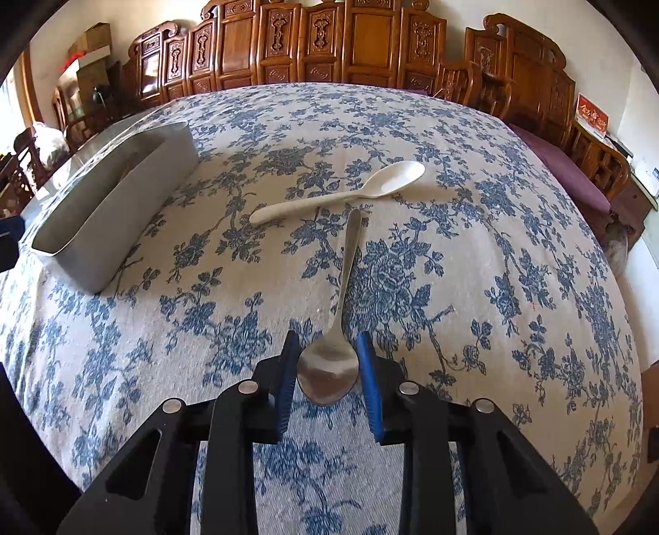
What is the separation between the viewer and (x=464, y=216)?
196 millimetres

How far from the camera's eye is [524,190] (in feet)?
0.78

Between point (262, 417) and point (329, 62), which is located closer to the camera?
point (262, 417)

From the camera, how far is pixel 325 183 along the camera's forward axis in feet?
0.71

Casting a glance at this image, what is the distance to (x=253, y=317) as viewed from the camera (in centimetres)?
14.0

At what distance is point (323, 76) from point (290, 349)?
1322 millimetres

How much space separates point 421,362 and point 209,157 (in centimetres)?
30.8

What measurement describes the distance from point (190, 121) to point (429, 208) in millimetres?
462

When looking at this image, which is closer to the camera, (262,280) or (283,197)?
(262,280)

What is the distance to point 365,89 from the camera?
474mm

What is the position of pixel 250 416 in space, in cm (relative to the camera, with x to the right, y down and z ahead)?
(-2.5, 4.4, 6.9)

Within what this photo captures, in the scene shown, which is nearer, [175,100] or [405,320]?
[405,320]

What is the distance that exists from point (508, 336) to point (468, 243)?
7.9 centimetres

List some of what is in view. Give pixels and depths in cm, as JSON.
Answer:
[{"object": "metal spoon", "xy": [335, 350], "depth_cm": 12.4}, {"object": "blue-flowered tablecloth", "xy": [474, 255], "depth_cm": 16.9}, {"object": "metal tray", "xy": [124, 198], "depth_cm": 15.1}, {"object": "white spoon", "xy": [393, 181], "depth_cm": 20.2}]

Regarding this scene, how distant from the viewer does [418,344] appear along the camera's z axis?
0.13m

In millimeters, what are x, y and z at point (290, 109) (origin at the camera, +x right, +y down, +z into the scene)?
(-63, -288, 362)

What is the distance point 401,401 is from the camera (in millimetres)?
74

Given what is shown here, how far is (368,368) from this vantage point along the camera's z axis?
9.5cm
